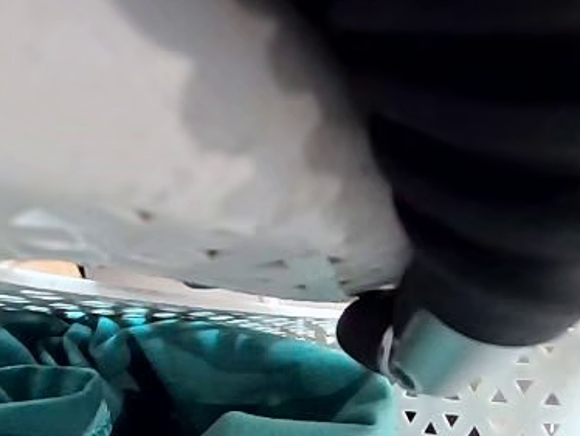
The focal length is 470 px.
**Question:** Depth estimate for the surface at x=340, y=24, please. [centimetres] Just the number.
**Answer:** 5.4

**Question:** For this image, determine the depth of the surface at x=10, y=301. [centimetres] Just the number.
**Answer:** 13.3

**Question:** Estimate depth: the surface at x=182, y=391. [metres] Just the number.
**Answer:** 0.159

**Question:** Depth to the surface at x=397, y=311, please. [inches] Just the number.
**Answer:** 3.4

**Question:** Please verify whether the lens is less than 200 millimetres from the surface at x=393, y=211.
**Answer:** yep

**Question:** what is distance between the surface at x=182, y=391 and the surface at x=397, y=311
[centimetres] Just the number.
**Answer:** 10.4

